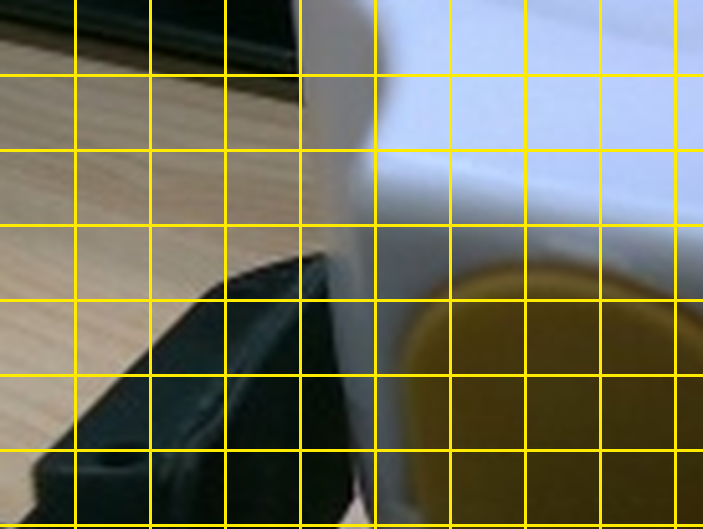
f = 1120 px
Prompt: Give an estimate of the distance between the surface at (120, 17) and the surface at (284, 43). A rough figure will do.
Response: 2 inches

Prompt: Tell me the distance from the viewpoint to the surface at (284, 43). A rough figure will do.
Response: 12 inches

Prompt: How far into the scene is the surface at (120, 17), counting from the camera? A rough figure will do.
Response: 12 inches

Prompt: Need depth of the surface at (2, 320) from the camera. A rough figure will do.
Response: 9 inches

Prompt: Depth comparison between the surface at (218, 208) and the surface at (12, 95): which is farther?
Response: the surface at (12, 95)

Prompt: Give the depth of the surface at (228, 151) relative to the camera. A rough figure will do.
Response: 11 inches

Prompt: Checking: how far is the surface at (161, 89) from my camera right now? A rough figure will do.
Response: 12 inches

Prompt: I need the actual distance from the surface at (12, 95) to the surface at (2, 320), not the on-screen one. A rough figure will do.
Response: 4 inches

